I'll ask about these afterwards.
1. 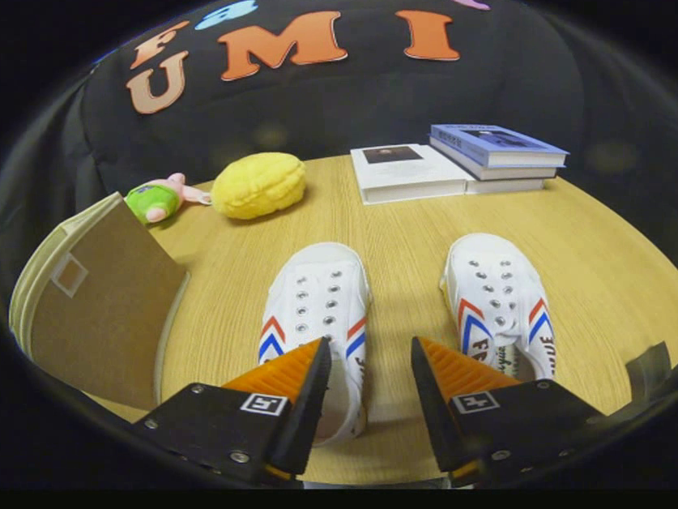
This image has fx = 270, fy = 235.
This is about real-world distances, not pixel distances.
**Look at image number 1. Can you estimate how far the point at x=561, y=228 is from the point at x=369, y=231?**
About 28.4 cm

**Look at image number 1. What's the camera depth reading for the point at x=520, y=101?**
About 55.8 cm

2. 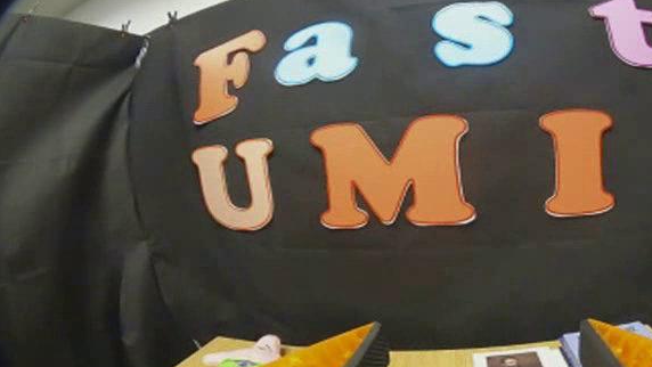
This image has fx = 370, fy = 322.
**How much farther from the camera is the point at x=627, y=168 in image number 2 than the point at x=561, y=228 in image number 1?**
36.4 cm

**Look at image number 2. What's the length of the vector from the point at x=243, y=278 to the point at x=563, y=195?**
About 87.9 cm

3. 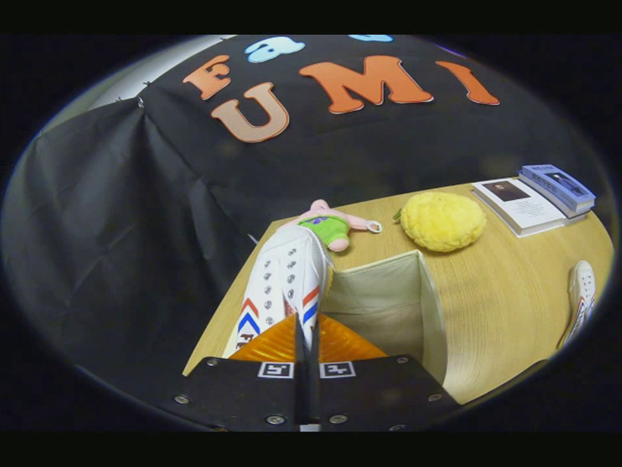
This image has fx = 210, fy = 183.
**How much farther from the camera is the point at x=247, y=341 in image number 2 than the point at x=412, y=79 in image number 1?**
45.5 cm

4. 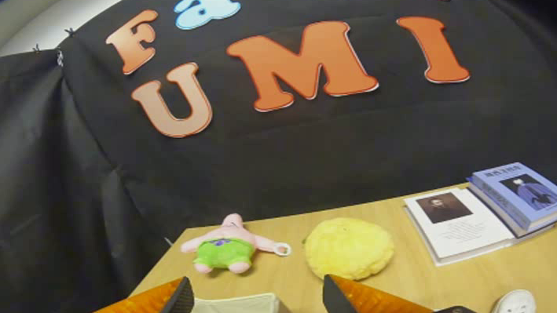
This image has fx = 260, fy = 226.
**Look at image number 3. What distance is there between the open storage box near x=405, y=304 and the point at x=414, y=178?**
About 59.0 cm

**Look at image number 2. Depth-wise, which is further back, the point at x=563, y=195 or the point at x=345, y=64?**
The point at x=345, y=64

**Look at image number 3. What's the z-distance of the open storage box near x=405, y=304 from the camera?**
About 29.4 cm

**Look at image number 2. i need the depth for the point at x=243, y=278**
About 102.6 cm

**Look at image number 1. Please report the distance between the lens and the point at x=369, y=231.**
About 33.5 cm

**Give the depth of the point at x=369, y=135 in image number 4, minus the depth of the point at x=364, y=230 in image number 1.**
40.1 cm

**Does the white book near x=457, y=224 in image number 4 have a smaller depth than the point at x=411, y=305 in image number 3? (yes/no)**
No

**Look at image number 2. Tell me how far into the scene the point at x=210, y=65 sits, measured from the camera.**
About 108.6 cm

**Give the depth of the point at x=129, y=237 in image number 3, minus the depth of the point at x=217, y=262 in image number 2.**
-41.8 cm

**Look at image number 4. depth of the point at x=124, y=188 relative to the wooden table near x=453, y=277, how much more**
About 64.1 cm

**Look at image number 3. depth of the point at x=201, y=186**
About 92.0 cm

